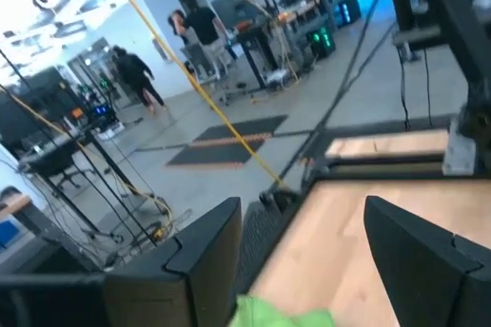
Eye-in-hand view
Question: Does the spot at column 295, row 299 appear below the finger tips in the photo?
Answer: Yes

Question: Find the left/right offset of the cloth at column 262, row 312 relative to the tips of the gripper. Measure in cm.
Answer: Left: 3.3 cm

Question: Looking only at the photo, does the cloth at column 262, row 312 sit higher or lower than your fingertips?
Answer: Lower

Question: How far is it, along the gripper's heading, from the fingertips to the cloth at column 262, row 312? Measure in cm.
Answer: 26.2 cm

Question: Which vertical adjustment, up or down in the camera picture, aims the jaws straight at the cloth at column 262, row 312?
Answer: Down

